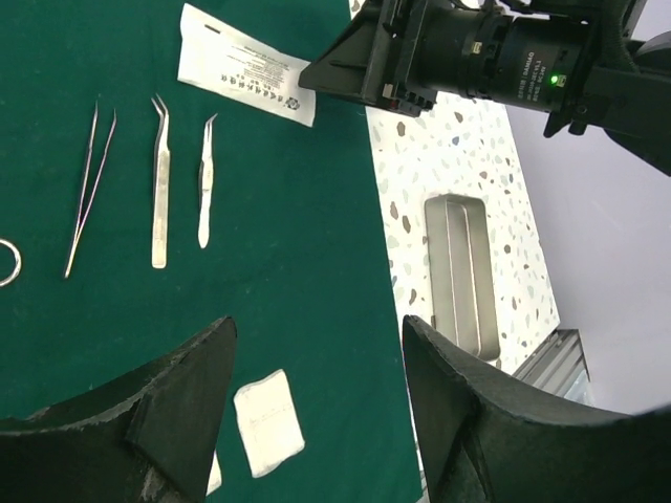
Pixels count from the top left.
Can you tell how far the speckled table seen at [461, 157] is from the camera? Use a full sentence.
Seen from the camera, the speckled table lies at a depth of 549 mm.
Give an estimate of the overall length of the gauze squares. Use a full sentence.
Measured end to end, the gauze squares are approximately 70 mm.
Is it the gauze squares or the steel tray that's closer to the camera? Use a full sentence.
Checking the gauze squares against the steel tray, the one with less depth is the gauze squares.
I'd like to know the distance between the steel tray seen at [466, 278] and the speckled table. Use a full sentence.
A string stretched from the steel tray to the speckled table would measure 164 mm.
